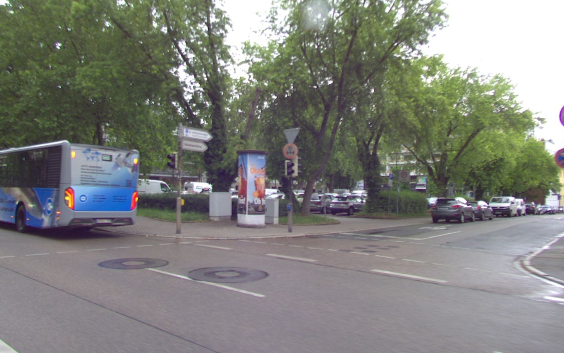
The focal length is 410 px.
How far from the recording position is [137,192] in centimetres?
1280

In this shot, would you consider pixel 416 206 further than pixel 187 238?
Yes

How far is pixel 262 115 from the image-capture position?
25.5m

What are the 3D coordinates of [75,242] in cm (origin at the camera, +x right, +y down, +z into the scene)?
(-600, 186, 1147)

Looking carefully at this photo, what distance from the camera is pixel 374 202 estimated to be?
97.5 ft

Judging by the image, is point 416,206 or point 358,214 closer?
point 358,214

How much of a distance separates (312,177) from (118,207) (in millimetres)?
13441

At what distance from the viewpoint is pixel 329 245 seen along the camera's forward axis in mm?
12653

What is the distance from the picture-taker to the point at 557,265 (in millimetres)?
9507

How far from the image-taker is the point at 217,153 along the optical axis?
67.8 ft

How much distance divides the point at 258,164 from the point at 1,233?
31.6ft

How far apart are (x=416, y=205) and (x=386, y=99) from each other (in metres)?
14.8

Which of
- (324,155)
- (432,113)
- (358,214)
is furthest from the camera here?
(358,214)

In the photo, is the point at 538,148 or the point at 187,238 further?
the point at 538,148

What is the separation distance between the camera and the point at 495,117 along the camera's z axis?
36523mm

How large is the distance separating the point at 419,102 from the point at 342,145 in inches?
278

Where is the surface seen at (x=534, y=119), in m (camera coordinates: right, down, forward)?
(21.97, -4.81, 36.84)

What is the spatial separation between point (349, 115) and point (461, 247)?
10562 mm

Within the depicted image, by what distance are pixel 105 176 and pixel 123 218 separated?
1.41m

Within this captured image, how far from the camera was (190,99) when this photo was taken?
20675 mm

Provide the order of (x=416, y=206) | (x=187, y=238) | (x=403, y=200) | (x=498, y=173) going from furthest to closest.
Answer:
(x=498, y=173)
(x=416, y=206)
(x=403, y=200)
(x=187, y=238)

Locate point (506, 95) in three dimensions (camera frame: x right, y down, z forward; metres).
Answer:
(20.10, -7.12, 37.77)

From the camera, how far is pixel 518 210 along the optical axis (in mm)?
41373
